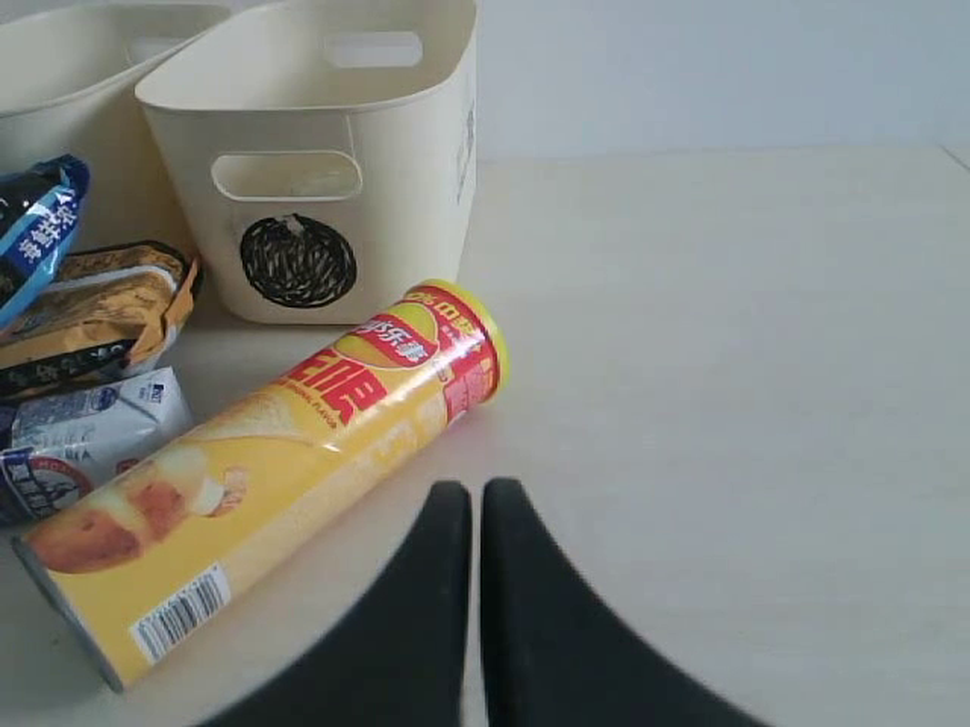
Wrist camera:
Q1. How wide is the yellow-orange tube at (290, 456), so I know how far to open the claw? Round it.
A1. I'd estimate 6 centimetres.

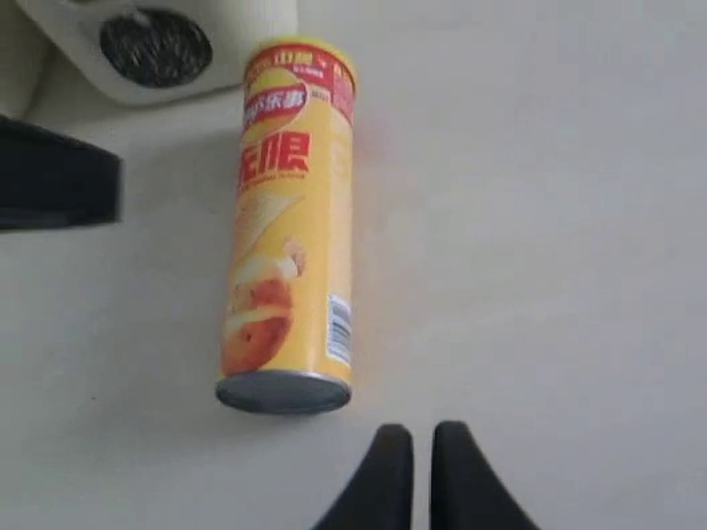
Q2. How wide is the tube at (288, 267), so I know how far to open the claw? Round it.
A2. I'd estimate 6 centimetres.

